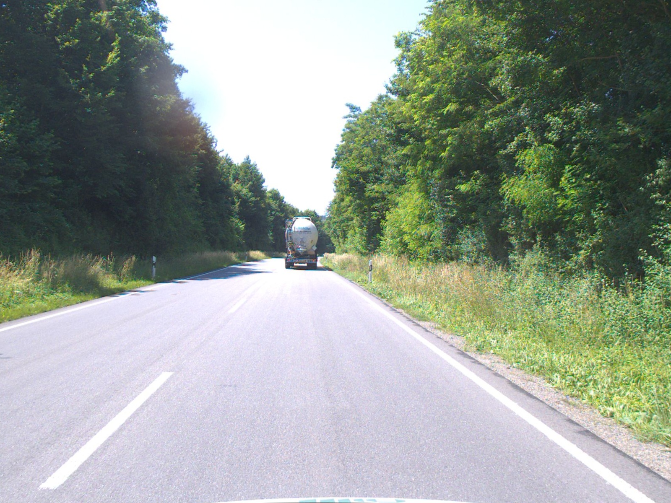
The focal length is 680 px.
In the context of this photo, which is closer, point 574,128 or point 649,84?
point 649,84

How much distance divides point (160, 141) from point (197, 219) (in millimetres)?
32102

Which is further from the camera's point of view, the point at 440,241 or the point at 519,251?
the point at 440,241

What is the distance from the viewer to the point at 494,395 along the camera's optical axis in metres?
7.30

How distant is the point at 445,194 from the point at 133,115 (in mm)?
17658

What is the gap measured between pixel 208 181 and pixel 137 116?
40.8 m

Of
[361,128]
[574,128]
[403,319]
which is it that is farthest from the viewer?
[361,128]

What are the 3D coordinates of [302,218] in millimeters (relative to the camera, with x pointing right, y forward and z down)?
(-2541, 51214, -2395)

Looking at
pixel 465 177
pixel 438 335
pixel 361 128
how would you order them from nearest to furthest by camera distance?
pixel 438 335 → pixel 465 177 → pixel 361 128

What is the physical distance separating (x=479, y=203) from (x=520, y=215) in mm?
6012

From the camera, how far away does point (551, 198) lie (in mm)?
19382

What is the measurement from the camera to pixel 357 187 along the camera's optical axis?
5822cm

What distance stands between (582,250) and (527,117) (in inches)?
202

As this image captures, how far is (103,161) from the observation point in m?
34.6

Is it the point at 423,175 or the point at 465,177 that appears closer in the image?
the point at 465,177

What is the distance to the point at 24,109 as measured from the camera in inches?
1277

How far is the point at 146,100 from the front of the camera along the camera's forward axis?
4047cm

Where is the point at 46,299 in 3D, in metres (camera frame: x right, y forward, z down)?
(-7.67, 17.80, 1.21)

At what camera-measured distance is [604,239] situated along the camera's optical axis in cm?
1632

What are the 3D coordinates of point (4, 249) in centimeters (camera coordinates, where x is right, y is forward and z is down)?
(-1189, 2398, -7)

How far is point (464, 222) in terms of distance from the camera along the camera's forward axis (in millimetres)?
30742

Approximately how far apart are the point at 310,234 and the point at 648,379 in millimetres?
43221

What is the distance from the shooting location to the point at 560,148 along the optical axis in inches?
752
